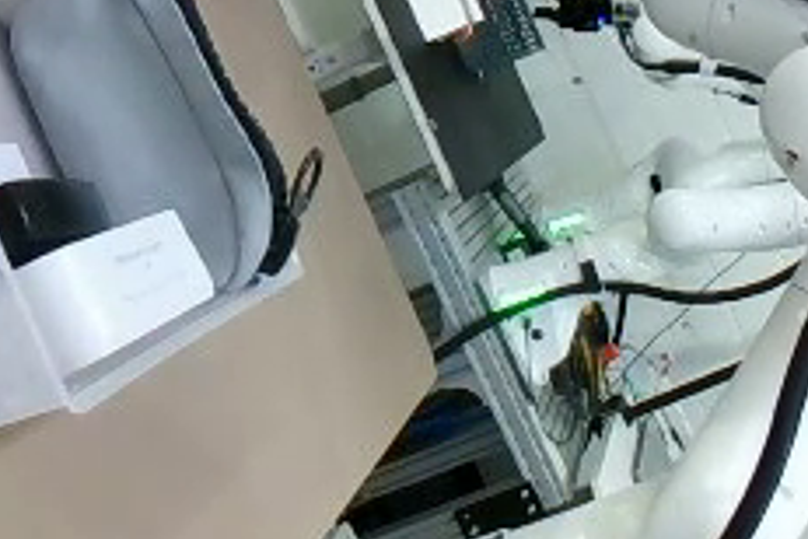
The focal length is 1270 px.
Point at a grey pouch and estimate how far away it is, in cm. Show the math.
Pixel: (141, 113)
Opposite edges: (88, 179), (223, 74)
Size in pixels = sqrt((223 - 88)**2 + (179 - 74)**2) = 171 px
Actual size ~ 8.9 cm
Depth = focal length * actual size / size in pixels = 1270 * 8.9 / 171 = 66.1 cm
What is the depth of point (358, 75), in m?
2.066
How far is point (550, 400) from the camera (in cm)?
243.5
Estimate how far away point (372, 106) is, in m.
2.284
